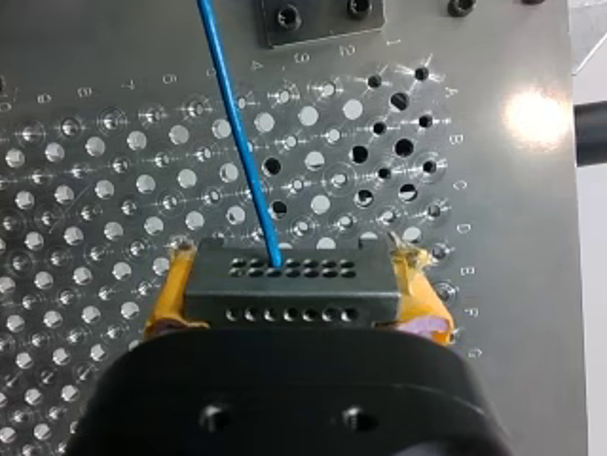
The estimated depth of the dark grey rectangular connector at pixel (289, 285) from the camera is 0.11 m.
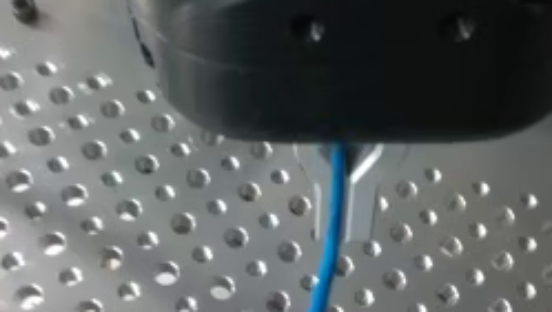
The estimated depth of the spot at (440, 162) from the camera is 0.26 m.
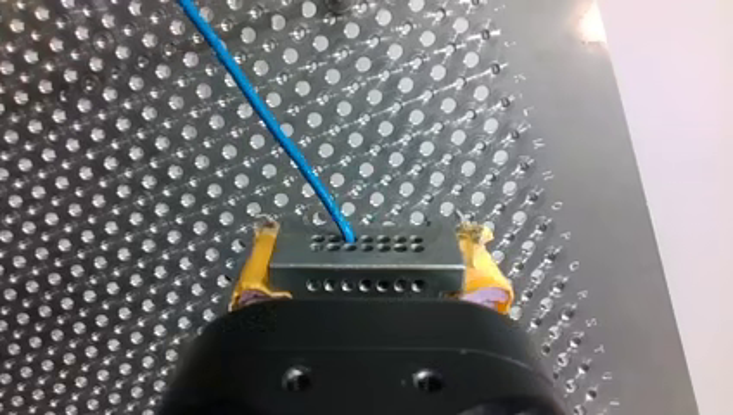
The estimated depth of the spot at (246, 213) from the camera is 0.35 m.
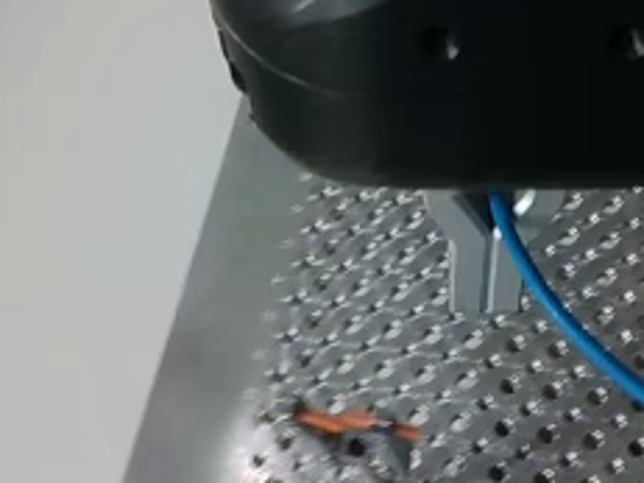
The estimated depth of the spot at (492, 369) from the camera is 0.39 m.
